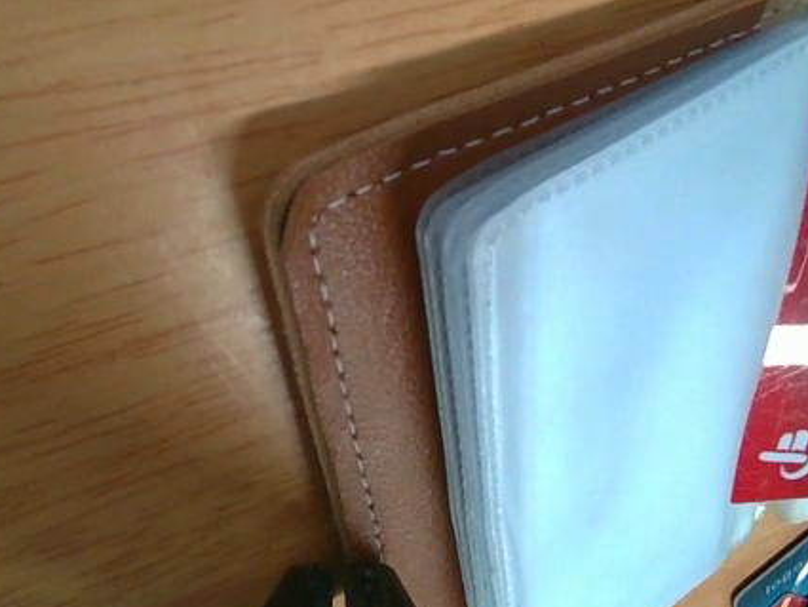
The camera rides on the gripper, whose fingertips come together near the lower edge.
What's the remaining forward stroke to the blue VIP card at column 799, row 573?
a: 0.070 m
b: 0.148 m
a
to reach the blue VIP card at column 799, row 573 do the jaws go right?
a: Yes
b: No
a
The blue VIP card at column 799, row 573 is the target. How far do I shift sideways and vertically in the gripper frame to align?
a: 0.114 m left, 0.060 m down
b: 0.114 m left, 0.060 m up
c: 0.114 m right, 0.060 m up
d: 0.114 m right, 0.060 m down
d
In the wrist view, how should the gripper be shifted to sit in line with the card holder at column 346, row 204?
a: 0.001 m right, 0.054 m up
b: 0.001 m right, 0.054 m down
a
